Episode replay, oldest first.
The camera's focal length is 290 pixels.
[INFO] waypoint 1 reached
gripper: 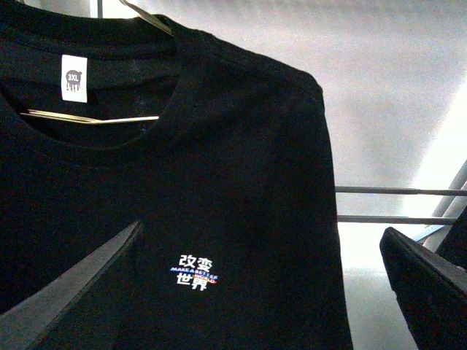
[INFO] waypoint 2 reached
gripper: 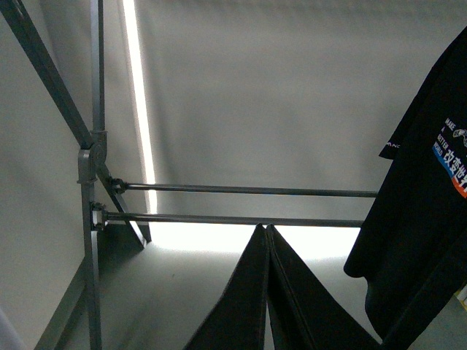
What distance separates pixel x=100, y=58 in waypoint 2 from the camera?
Approximately 88.4cm
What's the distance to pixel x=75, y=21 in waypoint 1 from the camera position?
Approximately 22.2cm
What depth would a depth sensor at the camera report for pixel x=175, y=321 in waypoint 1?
Approximately 29.0cm
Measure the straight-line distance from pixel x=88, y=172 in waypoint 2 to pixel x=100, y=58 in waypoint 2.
Approximately 34.8cm
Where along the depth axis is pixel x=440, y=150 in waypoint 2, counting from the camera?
Approximately 59.0cm
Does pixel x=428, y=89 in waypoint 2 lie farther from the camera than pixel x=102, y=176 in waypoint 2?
No
